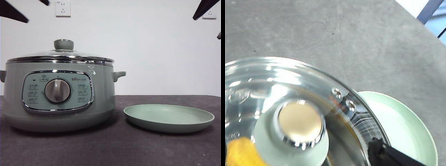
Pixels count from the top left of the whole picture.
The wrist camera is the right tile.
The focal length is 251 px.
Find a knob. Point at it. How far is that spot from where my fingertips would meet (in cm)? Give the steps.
Where the fingertips would meet: pixel (298, 147), depth ≈ 13.3 cm
Knob: pixel (297, 130), depth ≈ 20.5 cm
Ahead = object depth - fingertip depth = 20.5 - 13.3 = 7.2 cm
Right of the fingertips ≈ -0.1 cm
Down from the fingertips ≈ 0.1 cm
Total distance = sqrt(ahead^2 + right^2 + down^2) = sqrt(7.2^2 + (-0.1)^2 + 0.1^2) = 7.2 cm
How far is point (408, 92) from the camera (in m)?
0.60
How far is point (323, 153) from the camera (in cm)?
22.5
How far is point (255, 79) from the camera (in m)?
0.33
